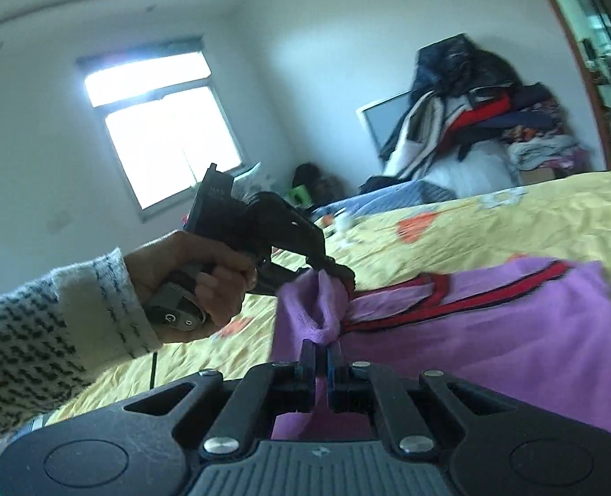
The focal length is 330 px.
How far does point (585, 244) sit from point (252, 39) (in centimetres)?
346.8

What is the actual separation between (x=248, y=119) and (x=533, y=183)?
2.422m

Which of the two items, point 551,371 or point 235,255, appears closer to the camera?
point 551,371

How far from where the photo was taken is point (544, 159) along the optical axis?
58.69 inches

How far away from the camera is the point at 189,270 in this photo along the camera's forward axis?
0.796 ft

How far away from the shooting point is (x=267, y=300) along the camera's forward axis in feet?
2.030

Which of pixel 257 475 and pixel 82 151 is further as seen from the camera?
pixel 82 151

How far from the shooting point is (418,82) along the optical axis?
1829 mm

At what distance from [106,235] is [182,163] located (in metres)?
0.846

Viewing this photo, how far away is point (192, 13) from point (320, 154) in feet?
6.493

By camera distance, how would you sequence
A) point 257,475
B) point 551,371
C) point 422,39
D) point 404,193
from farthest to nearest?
point 422,39, point 404,193, point 551,371, point 257,475

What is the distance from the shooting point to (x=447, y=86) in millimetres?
1608

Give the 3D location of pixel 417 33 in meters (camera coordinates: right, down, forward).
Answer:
(0.773, -1.567, 1.952)

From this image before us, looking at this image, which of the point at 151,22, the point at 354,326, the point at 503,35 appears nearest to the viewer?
the point at 354,326

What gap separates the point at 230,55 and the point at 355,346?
3.355m

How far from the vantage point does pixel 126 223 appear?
2145mm

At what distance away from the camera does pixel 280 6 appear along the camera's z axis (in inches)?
99.23

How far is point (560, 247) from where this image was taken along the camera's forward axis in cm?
30.8

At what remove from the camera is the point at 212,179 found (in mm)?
296

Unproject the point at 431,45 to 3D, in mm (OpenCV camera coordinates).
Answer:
(796, -1350, 1791)

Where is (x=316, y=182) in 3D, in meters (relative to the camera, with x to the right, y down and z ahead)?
(0.092, -0.593, 2.971)

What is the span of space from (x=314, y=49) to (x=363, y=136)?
90.3 centimetres

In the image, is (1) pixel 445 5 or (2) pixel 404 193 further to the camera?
(1) pixel 445 5
